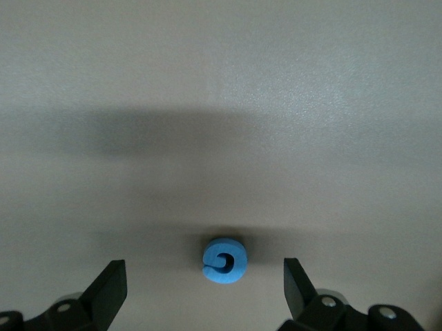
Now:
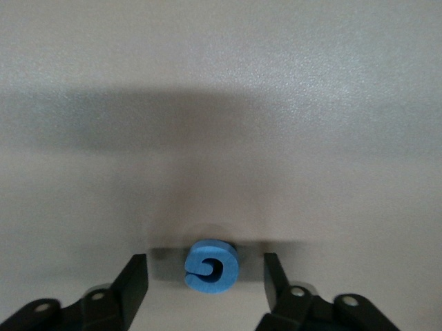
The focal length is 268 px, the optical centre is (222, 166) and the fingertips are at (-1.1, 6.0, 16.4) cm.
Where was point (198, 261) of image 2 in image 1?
[214, 255]
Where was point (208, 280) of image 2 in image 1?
[221, 271]
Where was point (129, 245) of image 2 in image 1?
[143, 235]
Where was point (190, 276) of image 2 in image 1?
[207, 268]
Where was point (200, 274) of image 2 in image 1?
[215, 266]
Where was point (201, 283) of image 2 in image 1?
[216, 274]
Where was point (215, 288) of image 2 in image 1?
[227, 278]
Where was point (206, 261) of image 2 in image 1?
[220, 255]
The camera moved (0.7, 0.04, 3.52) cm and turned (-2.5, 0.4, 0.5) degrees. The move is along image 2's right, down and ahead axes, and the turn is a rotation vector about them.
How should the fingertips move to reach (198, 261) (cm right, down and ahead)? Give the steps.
In image 1: (214, 255)
Lens distortion: small
With the camera's turn undone = (214, 255) rotated by (2.5, -0.4, -0.5) degrees = (213, 242)
Shift in y = 242 - 261 = -19 px
Pixels from centre = 242 - 166 = 76 px
Depth = (focal length * move down - pixels from centre * move ahead) / shift = (268 * 0.04 - 76 * 3.52) / (-19) = (10.72 - 267.52) / (-19) = -256.8 / (-19) = 13.5 cm
Right of the camera = (x - centre x) * depth / focal length = (198 - 222) * 13.5 / 268 = -1.2 cm
Down from the camera = (y - centre y) * depth / focal length = (261 - 166) * 13.5 / 268 = 4.8 cm
Offset = (right, down, depth) - fingertips = (-1.2, 4.8, 13.5) - (-1.1, 6.0, 16.4) = (-0.1, -1.2, -2.9) cm
Is that point where the fingertips would close? maybe
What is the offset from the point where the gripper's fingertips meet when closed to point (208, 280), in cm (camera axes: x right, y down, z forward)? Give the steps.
In image 1: (221, 271)
Lens distortion: small
With the camera's turn undone = (221, 271) rotated by (2.5, -0.4, -0.5) degrees = (220, 258)
Shift in y = 258 - 280 = -22 px
Pixels from centre = 258 - 166 = 92 px
Depth = (focal length * move down - pixels from centre * move ahead) / shift = (268 * 0.04 - 92 * 3.52) / (-22) = (10.72 - 323.84) / (-22) = -313.12 / (-22) = 14.2 cm
Right of the camera = (x - centre x) * depth / focal length = (208 - 222) * 14.2 / 268 = -0.7 cm
Down from the camera = (y - centre y) * depth / focal length = (280 - 166) * 14.2 / 268 = 6.0 cm
Offset = (right, down, depth) - fingertips = (-0.7, 6.0, 14.2) - (-1.1, 6.0, 16.4) = (0.4, 0.0, -2.2) cm
Is that point where the fingertips would close? yes
